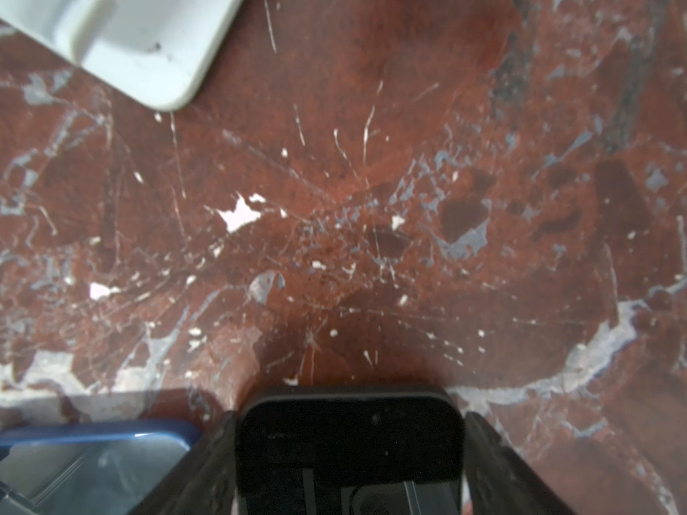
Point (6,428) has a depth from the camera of 10 centimetres.
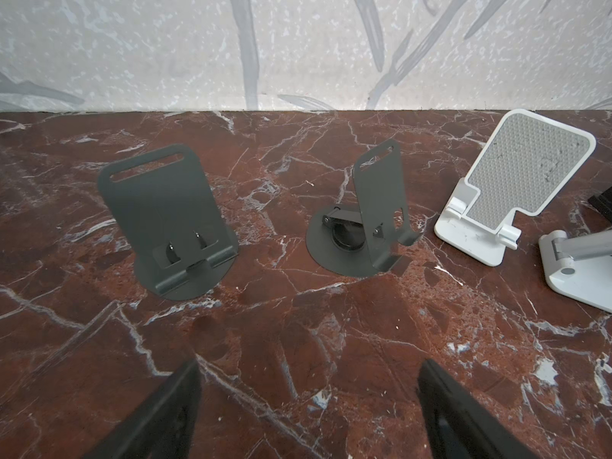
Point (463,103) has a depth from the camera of 47 centimetres.
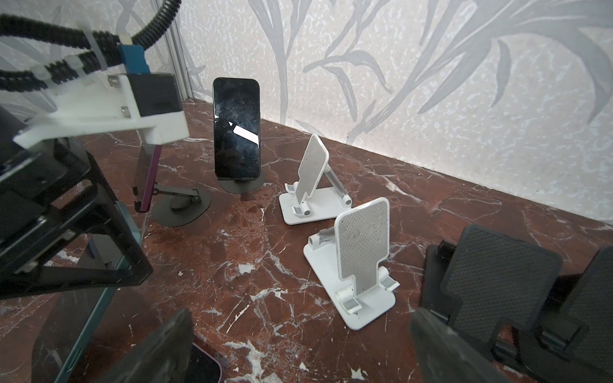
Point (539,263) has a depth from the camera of 19 centimetres.
